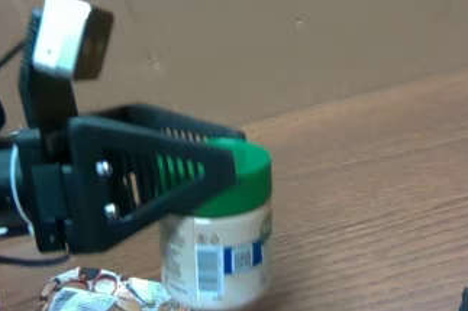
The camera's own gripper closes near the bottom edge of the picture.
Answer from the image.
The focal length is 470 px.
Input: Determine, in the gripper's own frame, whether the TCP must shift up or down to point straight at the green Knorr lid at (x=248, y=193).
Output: Down
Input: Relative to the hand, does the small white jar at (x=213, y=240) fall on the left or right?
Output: Left
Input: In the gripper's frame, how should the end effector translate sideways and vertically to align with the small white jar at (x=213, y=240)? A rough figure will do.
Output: Left: 0.01 m, down: 0.08 m
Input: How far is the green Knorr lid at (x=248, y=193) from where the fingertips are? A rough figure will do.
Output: 0.15 m
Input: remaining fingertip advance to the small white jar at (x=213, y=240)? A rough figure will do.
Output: 0.12 m
